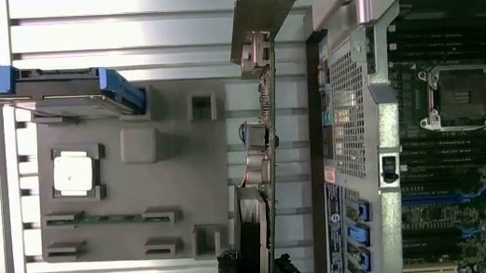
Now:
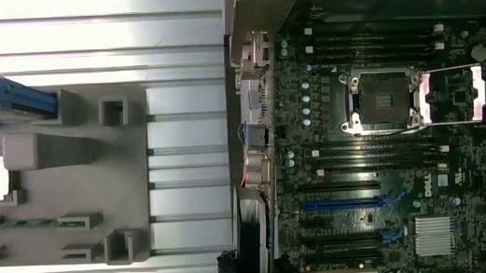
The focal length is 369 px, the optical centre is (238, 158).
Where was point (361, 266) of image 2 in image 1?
[441, 260]
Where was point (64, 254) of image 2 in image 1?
[148, 249]
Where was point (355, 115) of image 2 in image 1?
[435, 111]
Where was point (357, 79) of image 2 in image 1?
[437, 76]
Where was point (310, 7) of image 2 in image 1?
[400, 5]
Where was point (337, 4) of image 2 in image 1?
[429, 1]
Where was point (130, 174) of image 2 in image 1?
[210, 170]
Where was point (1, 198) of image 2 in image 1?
[84, 194]
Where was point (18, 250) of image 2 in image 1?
[101, 245]
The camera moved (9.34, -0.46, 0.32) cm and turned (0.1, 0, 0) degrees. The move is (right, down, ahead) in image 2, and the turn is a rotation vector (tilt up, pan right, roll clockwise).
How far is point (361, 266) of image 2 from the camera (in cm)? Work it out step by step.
In image 1: (441, 260)
Lens distortion: small
Corrected for the turn = (441, 260) rotated by (-0.1, 0, 0) degrees = (441, 261)
Shift in x = 441 - 361 = 80 px
Pixels from centre = 441 - 238 = 203 px
Depth = (focal length * move right - pixels from centre * move ahead) / shift = (369 * 9.34 - 203 * 0.32) / 80 = (3446.46 - 64.96) / 80 = 3381.5 / 80 = 42.3 cm
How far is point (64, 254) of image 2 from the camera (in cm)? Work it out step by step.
In image 1: (148, 249)
Lens distortion: small
Corrected for the turn = (148, 249) rotated by (-0.1, 0, 0) degrees = (148, 250)
Shift in x = 148 - 64 = 84 px
Pixels from centre = 148 - 238 = -90 px
Depth = (focal length * move right - pixels from centre * move ahead) / shift = (369 * 9.34 - (-90) * 0.32) / 84 = (3446.46 - (-28.8)) / 84 = 3475.26 / 84 = 41.4 cm
